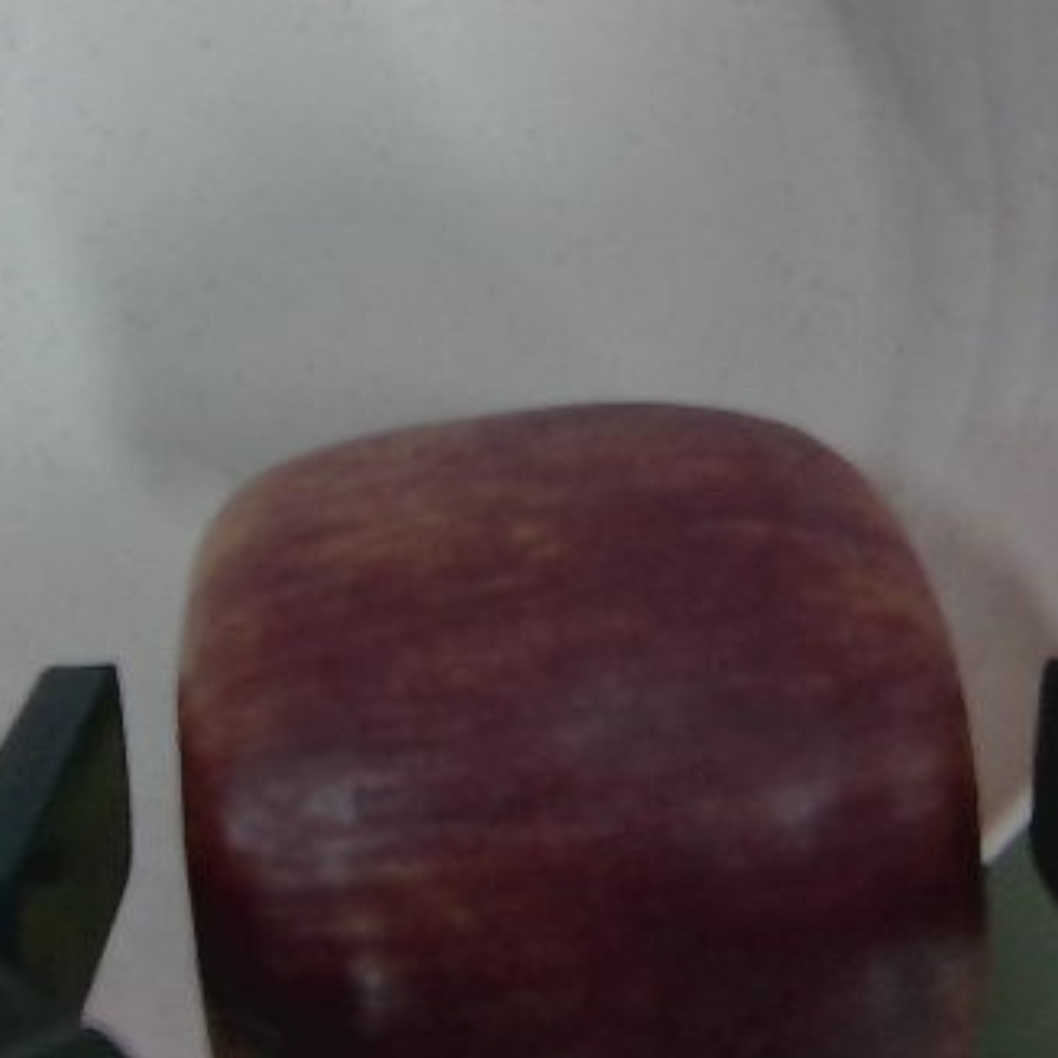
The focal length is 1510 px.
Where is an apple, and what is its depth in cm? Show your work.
Pixel: (577, 726)
Edge pixels: (182, 758), (969, 758)
Apparent span = 969 - 182 = 787 px
Actual span: about 6.3 cm
Depth = focal length * actual span / apparent span = 1510 * 6.3 / 787 = 12.1 cm
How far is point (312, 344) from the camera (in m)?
0.176
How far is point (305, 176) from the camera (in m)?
0.171
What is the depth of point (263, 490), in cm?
14.2
